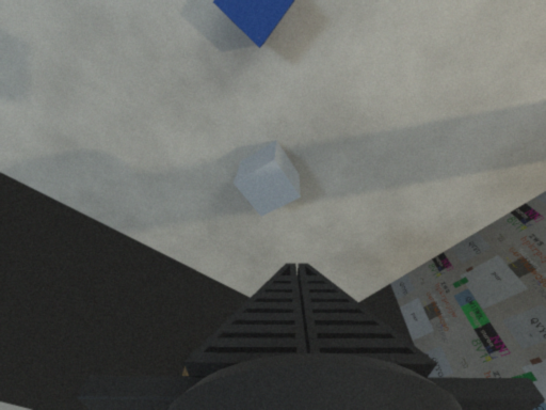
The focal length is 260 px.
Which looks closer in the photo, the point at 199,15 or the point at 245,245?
the point at 199,15

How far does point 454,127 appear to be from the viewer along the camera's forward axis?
0.675ft

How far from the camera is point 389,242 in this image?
27.7 centimetres

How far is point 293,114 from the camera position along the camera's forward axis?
0.676ft

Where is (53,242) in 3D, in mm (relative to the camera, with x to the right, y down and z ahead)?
(-1183, 204, 1422)

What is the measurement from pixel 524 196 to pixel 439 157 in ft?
0.31

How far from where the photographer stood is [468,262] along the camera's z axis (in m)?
0.55

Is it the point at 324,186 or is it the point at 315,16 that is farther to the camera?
the point at 324,186

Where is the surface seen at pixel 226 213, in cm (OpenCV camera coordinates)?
(-4.7, 0.8, 26.5)

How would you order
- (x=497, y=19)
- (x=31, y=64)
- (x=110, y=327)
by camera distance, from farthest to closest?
(x=110, y=327)
(x=31, y=64)
(x=497, y=19)

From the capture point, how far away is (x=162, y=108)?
0.683 ft

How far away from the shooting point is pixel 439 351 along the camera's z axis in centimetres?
50.9

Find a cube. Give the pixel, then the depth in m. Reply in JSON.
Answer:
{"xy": [268, 179], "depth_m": 0.198}

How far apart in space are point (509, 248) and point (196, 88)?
622 mm

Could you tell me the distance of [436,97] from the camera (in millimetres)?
194

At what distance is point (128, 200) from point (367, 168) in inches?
9.04

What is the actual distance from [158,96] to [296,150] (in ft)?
0.38

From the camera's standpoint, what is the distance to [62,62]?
0.632 feet
